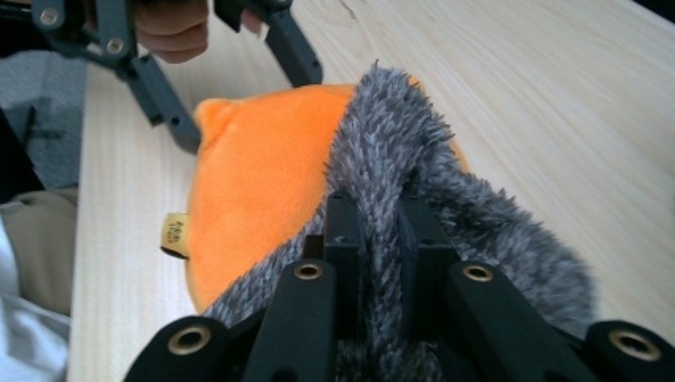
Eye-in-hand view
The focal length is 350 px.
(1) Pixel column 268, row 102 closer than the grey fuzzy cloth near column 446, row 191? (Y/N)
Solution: N.
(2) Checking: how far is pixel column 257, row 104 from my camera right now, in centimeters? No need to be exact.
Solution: Looks like 14 cm.
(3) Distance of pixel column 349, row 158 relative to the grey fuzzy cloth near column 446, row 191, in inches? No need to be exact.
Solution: Roughly 1 in.
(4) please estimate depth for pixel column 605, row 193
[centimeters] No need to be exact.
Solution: 24 cm from the camera.
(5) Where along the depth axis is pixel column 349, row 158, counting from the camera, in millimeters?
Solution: Somewhere near 94 mm.
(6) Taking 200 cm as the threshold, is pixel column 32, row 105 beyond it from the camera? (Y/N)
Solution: N.
